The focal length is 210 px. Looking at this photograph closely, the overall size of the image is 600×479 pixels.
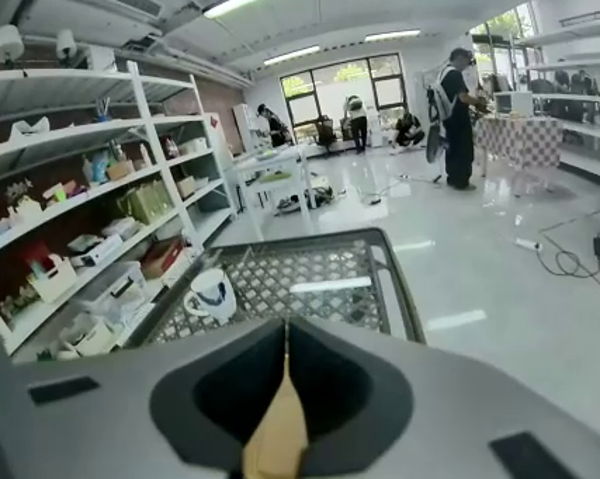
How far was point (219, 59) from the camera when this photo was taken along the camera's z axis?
336.4 centimetres

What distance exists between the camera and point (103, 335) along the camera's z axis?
97.1cm

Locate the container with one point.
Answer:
(280, 444)

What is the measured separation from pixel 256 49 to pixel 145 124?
3.45 m

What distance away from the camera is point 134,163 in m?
1.47

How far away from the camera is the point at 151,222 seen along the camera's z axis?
148.2cm

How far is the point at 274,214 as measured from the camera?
8.996ft

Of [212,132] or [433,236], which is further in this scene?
[212,132]

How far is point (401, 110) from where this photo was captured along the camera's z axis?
490.2cm

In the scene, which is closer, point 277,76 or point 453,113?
point 453,113

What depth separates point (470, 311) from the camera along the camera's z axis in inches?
37.37

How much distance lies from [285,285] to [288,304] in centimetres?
6.0

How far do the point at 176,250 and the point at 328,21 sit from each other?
4.70 metres

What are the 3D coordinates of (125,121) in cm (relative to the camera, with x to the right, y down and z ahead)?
(-135.7, -88.9, 118.5)

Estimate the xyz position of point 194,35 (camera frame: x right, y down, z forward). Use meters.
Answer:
(-1.672, -3.241, 2.245)

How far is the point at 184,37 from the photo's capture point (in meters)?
2.17

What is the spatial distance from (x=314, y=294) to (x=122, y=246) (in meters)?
1.43

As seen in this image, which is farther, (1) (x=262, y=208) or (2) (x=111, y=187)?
(1) (x=262, y=208)
